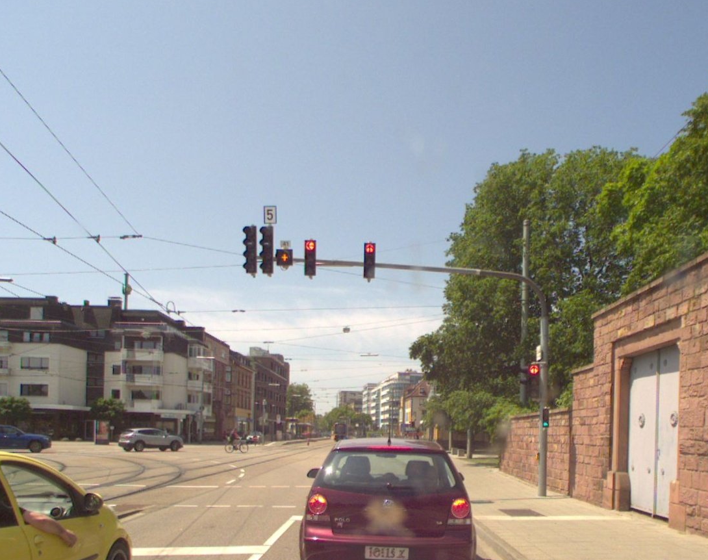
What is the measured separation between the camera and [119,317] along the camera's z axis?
75856 mm

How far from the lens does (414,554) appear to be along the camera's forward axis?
16.6ft

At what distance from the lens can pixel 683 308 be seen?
9.35 metres

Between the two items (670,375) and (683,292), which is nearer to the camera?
(683,292)

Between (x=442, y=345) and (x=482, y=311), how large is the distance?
2.63 meters

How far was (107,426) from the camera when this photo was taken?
60796 millimetres

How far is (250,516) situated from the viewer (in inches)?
419

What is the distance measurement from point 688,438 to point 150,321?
73.5 m

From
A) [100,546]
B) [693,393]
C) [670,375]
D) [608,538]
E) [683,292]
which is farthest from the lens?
[670,375]

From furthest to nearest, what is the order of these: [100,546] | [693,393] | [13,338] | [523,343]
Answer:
[13,338], [523,343], [693,393], [100,546]

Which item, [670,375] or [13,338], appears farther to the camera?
[13,338]

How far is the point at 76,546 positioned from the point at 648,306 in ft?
31.1

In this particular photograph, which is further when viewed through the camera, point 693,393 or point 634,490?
point 634,490

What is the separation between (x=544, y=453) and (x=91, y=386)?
67353 mm

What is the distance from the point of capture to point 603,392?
12.3m

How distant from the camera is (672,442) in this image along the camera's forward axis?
9.79 m

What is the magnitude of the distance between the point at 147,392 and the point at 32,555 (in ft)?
252

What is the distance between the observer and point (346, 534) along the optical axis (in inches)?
204

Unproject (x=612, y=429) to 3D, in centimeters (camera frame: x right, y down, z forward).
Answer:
(505, 281, 1183)

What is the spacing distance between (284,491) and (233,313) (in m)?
8.34

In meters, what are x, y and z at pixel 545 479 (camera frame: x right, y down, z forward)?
(4.59, 4.60, 14.29)

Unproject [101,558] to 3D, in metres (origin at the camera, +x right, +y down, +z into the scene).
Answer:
(-2.10, 2.24, 4.91)

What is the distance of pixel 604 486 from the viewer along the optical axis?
38.6ft
